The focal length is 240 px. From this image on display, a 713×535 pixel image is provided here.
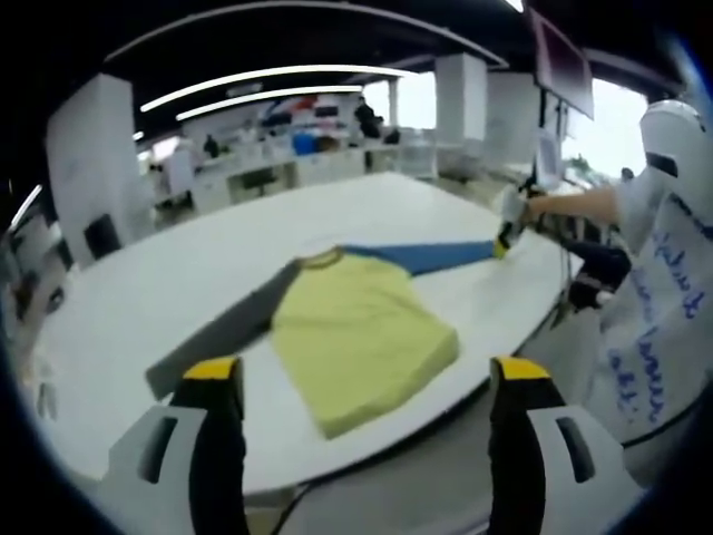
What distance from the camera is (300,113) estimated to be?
17.226ft

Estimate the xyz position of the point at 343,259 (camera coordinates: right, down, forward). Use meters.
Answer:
(-0.053, -0.005, 0.604)

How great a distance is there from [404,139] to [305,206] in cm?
242.9

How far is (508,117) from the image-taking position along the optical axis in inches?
138.76

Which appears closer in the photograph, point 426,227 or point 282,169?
point 426,227

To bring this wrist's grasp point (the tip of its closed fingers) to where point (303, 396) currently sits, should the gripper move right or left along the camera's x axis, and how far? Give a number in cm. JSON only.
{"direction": "left", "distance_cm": 8.8}

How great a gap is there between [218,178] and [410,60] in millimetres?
4840

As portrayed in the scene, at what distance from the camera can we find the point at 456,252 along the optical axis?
617mm

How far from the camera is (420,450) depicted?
240 millimetres

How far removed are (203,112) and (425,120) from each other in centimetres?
574.5

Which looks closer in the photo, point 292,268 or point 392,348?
point 392,348

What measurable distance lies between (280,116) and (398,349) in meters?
6.447

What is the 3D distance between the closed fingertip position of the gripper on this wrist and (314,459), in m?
0.235

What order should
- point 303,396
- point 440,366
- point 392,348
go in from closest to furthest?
1. point 303,396
2. point 440,366
3. point 392,348

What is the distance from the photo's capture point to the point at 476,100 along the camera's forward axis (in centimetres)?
334.6

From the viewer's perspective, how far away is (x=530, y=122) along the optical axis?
10.346ft

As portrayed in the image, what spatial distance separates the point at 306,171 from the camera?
2.371 m

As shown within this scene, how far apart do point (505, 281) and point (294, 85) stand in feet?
22.001

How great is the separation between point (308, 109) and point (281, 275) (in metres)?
6.373

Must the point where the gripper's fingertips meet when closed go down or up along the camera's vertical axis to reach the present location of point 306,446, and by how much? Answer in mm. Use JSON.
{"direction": "down", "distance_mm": 195}

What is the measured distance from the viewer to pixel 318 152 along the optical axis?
245.5 centimetres

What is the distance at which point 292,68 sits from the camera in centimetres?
367.0

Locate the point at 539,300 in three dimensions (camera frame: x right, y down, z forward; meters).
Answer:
(0.407, 0.091, 0.436)

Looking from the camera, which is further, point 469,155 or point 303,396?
point 469,155

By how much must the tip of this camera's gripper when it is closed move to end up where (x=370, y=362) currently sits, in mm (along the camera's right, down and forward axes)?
(12, 109, 225)

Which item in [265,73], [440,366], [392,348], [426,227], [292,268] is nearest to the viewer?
[440,366]

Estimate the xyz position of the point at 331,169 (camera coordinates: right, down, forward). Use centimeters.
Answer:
(-36.8, -101.4, 248.7)
